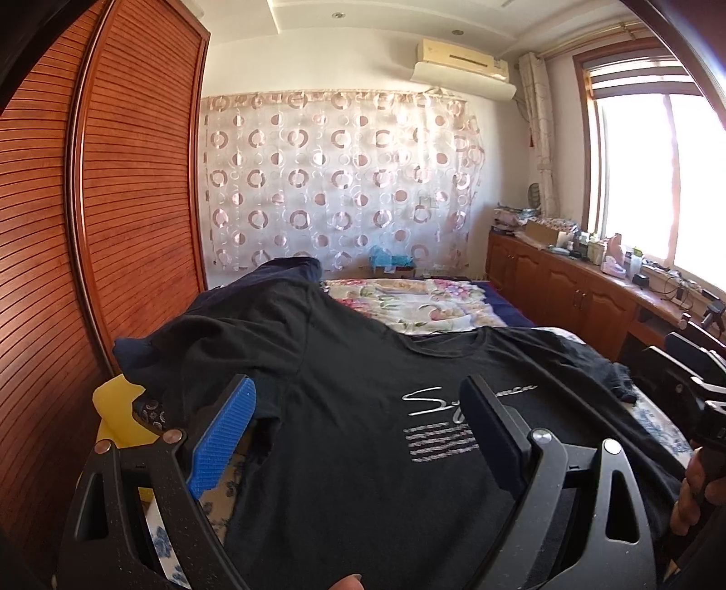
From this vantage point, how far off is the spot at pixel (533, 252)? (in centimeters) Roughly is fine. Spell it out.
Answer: one hundred sixty-seven centimetres
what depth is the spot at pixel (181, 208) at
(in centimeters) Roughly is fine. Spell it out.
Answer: ninety-nine centimetres
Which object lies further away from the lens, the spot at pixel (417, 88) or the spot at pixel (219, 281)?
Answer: the spot at pixel (219, 281)
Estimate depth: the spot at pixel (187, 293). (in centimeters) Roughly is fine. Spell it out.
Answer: one hundred nine centimetres
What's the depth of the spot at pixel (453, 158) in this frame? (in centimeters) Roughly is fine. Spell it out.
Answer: one hundred ninety-five centimetres
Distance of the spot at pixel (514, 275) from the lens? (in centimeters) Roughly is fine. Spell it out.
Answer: one hundred ninety-two centimetres
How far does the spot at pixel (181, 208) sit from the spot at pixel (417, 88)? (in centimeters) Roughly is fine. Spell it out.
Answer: one hundred ninety-seven centimetres
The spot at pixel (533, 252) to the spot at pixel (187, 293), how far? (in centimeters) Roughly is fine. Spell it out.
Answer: two hundred ten centimetres
